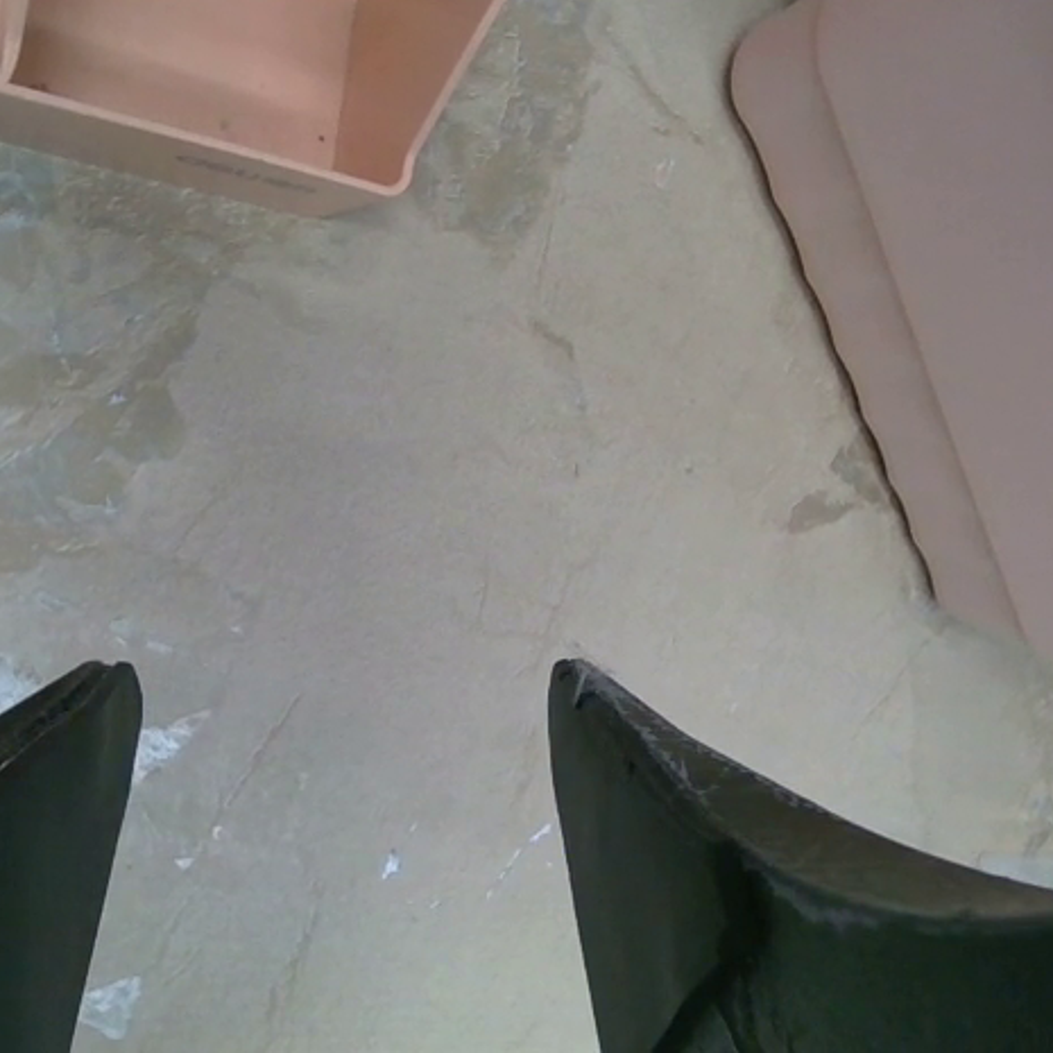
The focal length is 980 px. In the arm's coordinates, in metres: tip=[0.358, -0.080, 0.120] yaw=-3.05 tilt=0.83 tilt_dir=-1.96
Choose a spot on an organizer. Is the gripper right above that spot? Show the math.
Organizer: at (238, 80)
Spot straight below the gripper: (160, 573)
Error right in the image ≈ 0.018 m
Error up in the image ≈ 0.119 m
Image right, in the arm's axes = (cos(yaw), sin(yaw)) = (cos(-3.05), sin(-3.05)) = (-0.996, -0.091)
Image up, in the arm's axes = (-sin(yaw), cos(yaw)) = (0.091, -0.996)
Move = error right · image right + error up · image up = 0.018 · (-0.996, -0.091) + 0.119 · (0.091, -0.996) = (-0.007, -0.120) m
Target = tip + move = (0.358, -0.080) + (-0.007, -0.120) = (0.351, -0.200) m
Length of the move = √((-0.007)² + (-0.120)²) = 0.120 m
Lined up (within 0.02 m)? 0.120 ≥ 0.02, so no
